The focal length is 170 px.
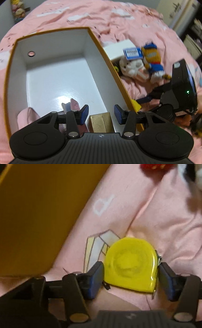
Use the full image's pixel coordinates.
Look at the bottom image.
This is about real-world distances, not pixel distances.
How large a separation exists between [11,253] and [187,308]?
11.5cm

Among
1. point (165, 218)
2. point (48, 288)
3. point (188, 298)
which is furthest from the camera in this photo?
point (165, 218)

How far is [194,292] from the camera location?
2.87 inches

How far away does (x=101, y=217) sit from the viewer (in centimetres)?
17.9

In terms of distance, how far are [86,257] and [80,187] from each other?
0.222 ft

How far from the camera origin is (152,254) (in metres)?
0.130

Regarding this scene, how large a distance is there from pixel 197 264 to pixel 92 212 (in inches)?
4.53

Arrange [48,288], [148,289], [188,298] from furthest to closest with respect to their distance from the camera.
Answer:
[148,289], [48,288], [188,298]

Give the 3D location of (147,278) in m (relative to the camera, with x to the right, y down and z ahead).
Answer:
(0.034, 0.025, 0.128)

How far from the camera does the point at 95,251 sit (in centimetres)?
17.7

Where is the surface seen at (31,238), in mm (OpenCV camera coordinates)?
(-55, -4, 133)

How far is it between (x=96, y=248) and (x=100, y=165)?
83 mm

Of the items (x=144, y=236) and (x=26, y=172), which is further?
(x=144, y=236)

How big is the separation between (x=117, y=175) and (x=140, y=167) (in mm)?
26

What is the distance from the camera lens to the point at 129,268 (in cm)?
13.4

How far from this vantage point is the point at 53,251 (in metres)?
0.173

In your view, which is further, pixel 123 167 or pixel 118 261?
pixel 123 167

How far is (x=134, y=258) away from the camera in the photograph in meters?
0.134

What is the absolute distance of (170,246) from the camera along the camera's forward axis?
0.525ft

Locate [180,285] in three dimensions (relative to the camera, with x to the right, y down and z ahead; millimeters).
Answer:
(43, 23, 91)

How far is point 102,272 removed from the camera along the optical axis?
5.17 inches

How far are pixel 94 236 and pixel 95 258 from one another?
0.073 feet

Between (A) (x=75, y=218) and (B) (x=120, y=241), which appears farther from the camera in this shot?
(A) (x=75, y=218)
